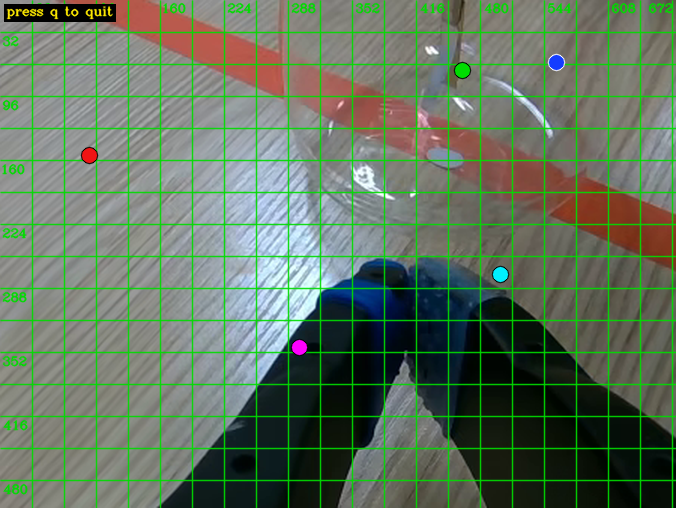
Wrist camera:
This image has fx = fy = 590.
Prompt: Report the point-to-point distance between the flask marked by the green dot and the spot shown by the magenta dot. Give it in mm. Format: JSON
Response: {"result_mm": 157}

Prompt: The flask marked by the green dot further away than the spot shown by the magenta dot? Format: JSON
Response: {"result": true}

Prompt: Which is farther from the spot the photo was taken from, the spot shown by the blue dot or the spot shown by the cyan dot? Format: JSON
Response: {"result": "spot shown by the blue dot"}

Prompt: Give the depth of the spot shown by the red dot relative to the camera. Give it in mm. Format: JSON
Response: {"result_mm": 207}

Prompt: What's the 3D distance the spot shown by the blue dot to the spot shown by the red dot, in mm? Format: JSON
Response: {"result_mm": 170}

